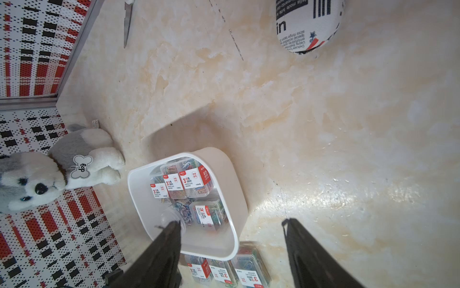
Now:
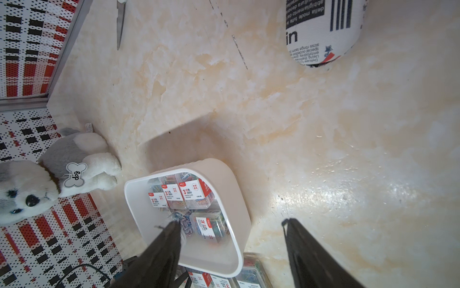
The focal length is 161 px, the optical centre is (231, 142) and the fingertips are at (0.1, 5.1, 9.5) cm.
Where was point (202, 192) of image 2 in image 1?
[201, 180]
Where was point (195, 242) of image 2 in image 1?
[194, 231]
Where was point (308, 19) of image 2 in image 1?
[294, 9]
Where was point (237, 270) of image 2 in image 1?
[233, 252]
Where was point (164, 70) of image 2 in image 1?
[167, 65]
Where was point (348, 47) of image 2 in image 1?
[331, 33]
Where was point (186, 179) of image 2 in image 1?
[186, 168]
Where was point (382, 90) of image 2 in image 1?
[364, 74]
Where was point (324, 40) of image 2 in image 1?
[309, 26]
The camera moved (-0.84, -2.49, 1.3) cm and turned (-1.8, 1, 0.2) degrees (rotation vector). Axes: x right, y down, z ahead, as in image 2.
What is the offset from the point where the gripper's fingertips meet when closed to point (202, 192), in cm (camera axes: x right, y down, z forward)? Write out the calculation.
In image 1: (201, 180)
Lens distortion: small
Corrected for the turn = (201, 180) rotated by (1.8, -1, -0.2) degrees = (198, 175)
Disparity in y = 175 - 192 = -17 px
Pixels from centre = 175 - 142 = 33 px
Depth = (focal length · move down - pixels from centre · move ahead) / disparity = (161 · (-2.49) - 33 · 1.3) / (-17) = (-400.89 - 42.9) / (-17) = -443.79 / (-17) = 26.1 cm
Right of the camera ≈ -4.6 cm
Down from the camera ≈ 7.6 cm
Offset = (right, down, depth) - fingertips = (-4.6, 7.6, 26.1) - (0.1, 5.1, 9.5) = (-4.7, 2.5, 16.6) cm
Between the fingers? no
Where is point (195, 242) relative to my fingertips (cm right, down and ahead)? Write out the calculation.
In image 1: (194, 231)
Lens distortion: small
Corrected for the turn = (194, 231) rotated by (1.8, -1, -0.2) degrees = (192, 225)
Disparity in y = 225 - 242 = -17 px
Pixels from centre = 225 - 142 = 83 px
Depth = (focal length · move down - pixels from centre · move ahead) / disparity = (161 · (-2.49) - 83 · 1.3) / (-17) = (-400.89 - 107.9) / (-17) = -508.79 / (-17) = 29.9 cm
Right of the camera ≈ -6.6 cm
Down from the camera ≈ 17.4 cm
Offset = (right, down, depth) - fingertips = (-6.6, 17.4, 29.9) - (0.1, 5.1, 9.5) = (-6.7, 12.3, 20.4) cm
Between the fingers? no
